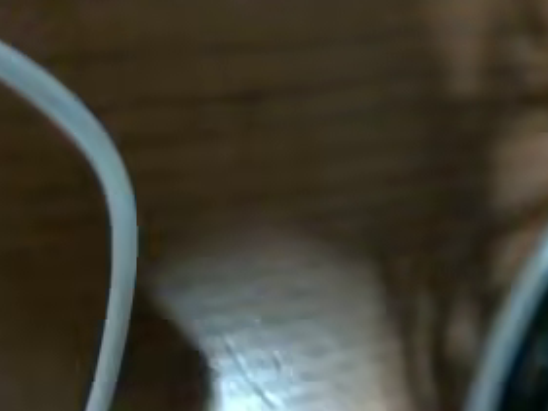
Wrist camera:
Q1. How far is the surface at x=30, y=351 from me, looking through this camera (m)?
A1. Roughly 0.095 m from the viewpoint.

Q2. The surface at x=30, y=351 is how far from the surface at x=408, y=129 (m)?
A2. Roughly 0.064 m.

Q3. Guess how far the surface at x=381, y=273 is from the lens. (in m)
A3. 0.106 m, roughly.

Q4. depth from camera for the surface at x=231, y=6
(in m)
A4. The depth is 0.090 m.

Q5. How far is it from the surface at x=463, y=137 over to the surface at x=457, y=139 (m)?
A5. Around 0.001 m.

